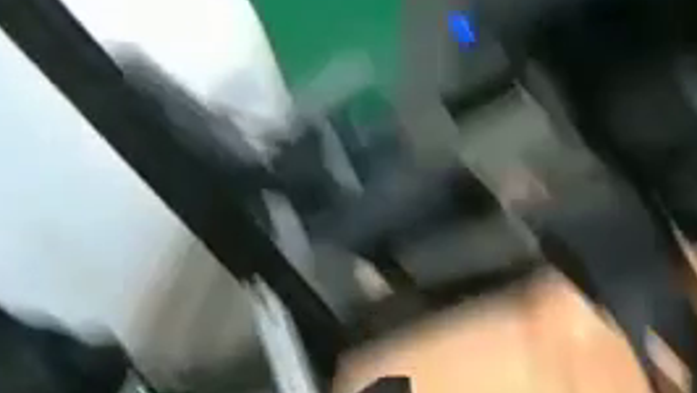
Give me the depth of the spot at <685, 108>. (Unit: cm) Around 18.4 centimetres
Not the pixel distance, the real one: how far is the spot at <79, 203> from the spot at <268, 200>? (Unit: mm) Around 3114 millimetres
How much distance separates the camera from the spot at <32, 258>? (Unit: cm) Around 342.0 centimetres
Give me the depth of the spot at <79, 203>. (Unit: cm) Around 367.0 centimetres
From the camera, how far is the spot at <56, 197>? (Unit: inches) Around 141.5 inches
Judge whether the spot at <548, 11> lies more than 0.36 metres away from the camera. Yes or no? No
